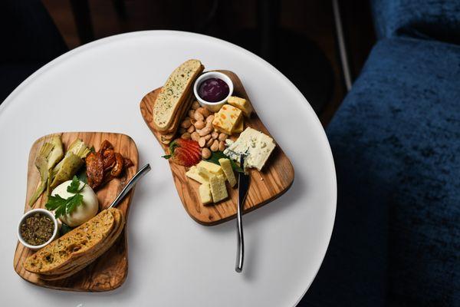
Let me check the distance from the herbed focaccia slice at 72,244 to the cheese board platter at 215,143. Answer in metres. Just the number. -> 0.298
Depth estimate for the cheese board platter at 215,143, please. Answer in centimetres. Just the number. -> 119.6
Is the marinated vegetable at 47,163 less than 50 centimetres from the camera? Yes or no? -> no
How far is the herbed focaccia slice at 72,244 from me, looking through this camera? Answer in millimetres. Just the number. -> 1069
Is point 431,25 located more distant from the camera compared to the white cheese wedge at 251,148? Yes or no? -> yes
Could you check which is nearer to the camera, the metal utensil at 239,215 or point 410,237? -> metal utensil at 239,215
